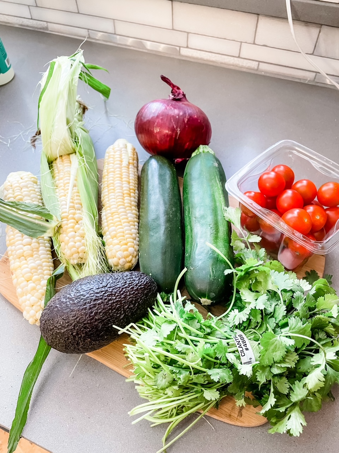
> What is the longest dimension of the avocado @ (95, 310)? (Unit: millimeters)
121 mm
> Say how far the cherry tomato @ (298, 220) is from the red onion @ (172, 125). (Unit: millimeters)
196 mm
> Does the avocado @ (95, 310) measure less than 100 mm from side to side?
Yes
